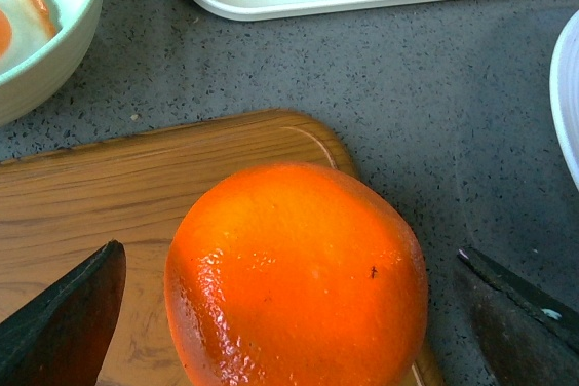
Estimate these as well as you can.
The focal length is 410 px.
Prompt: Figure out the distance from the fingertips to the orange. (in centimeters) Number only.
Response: 1.1

